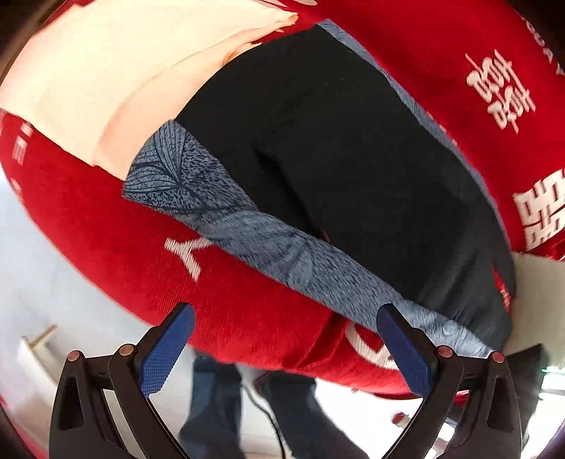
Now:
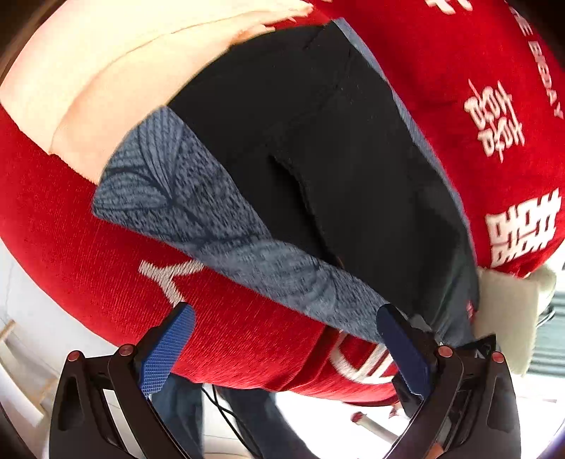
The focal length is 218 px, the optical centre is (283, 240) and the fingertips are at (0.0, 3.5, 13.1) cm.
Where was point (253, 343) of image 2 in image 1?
[263, 313]
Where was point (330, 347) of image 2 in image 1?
[344, 324]
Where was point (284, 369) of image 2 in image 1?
[297, 343]
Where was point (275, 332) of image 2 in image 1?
[283, 302]
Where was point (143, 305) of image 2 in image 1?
[168, 277]
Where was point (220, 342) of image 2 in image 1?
[233, 311]
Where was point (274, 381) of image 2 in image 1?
[289, 356]
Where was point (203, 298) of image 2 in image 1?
[216, 268]
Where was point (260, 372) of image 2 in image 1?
[274, 345]
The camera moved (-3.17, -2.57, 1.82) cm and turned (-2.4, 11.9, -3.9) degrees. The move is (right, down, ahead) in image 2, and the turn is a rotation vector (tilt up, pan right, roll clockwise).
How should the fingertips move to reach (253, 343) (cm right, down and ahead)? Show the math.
Match in image 1: (263, 313)
Lens distortion: small
Corrected for the turn = (263, 313) rotated by (2.4, -11.9, 3.9) degrees = (212, 303)
Disparity in x = 212 - 253 = -41 px
Pixels from centre = 212 - 283 = -71 px
Depth = (focal length * move right - pixels from centre * move ahead) / disparity = (218 * (-3.17) - (-71) * 1.82) / (-41) = (-691.06 - (-129.22)) / (-41) = -561.84 / (-41) = 13.7 cm
Right of the camera: about -2.1 cm
Down from the camera: about 7.1 cm
From the fingertips = (right, down, depth) - fingertips = (-2.1, 7.1, 13.7) - (0.0, 3.5, 13.1) = (-2.1, 3.6, 0.6) cm
If I closed now, would that point be between the fingertips? no
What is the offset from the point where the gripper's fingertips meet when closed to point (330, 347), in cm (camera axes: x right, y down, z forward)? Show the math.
Match in image 1: (344, 324)
Lens distortion: noticeable, but triangulation still works here
Corrected for the turn = (344, 324) rotated by (2.4, -11.9, 3.9) degrees = (292, 313)
Disparity in x = 292 - 330 = -38 px
Pixels from centre = 292 - 283 = 9 px
Depth = (focal length * move right - pixels from centre * move ahead) / disparity = (218 * (-3.17) - 9 * 1.82) / (-38) = (-691.06 - 16.38) / (-38) = -707.44 / (-38) = 18.6 cm
Right of the camera: about 4.4 cm
Down from the camera: about 10.2 cm
From the fingertips = (right, down, depth) - fingertips = (4.4, 10.2, 18.6) - (0.0, 3.5, 13.1) = (4.4, 6.7, 5.5) cm
If I closed now, would that point be between the fingertips? no
